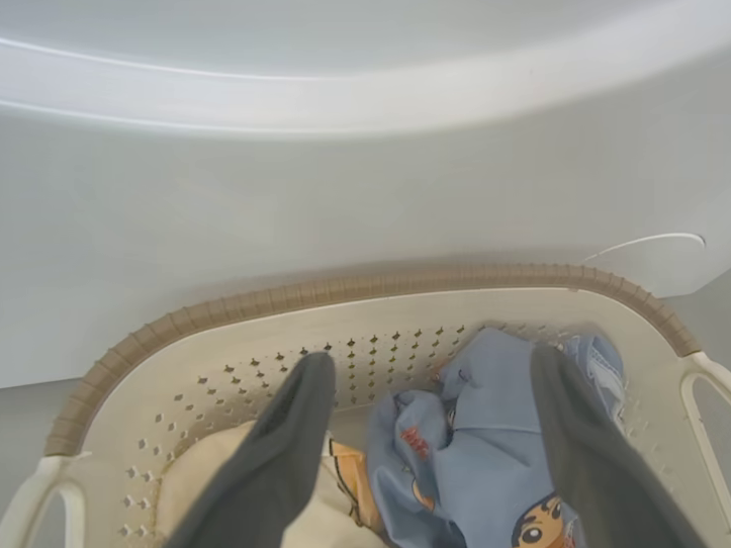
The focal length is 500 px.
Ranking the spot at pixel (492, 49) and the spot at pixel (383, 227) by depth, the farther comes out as the spot at pixel (383, 227).
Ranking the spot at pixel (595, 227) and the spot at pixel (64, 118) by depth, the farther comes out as the spot at pixel (595, 227).
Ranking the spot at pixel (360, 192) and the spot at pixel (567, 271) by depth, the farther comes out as the spot at pixel (567, 271).
